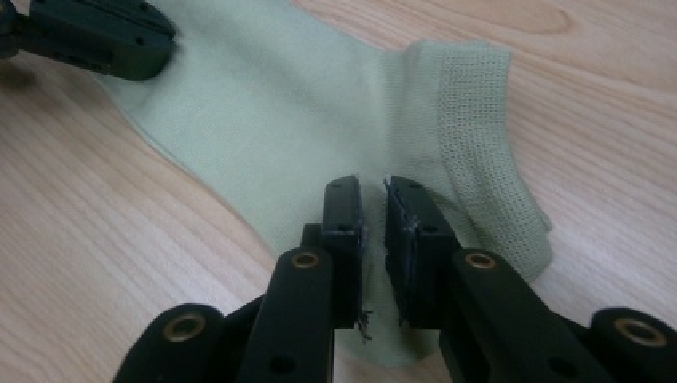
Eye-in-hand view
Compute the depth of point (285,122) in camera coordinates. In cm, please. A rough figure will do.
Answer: Approximately 13 centimeters.
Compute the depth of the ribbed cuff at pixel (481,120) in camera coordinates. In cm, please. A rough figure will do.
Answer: Approximately 9 centimeters.
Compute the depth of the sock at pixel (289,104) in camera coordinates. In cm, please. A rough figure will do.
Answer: Approximately 13 centimeters.
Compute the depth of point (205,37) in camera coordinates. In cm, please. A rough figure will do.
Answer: Approximately 14 centimeters.
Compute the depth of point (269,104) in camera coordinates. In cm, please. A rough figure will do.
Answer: Approximately 13 centimeters.
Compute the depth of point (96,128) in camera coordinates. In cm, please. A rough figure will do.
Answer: Approximately 14 centimeters.
